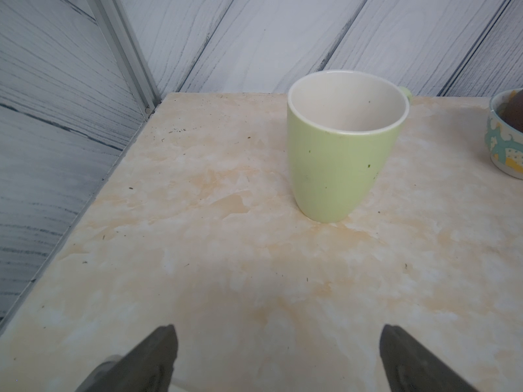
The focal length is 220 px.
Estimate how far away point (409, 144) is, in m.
0.278
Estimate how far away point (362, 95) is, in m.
0.177
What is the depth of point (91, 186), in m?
0.310
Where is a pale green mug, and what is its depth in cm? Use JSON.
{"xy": [347, 108], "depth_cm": 18.6}
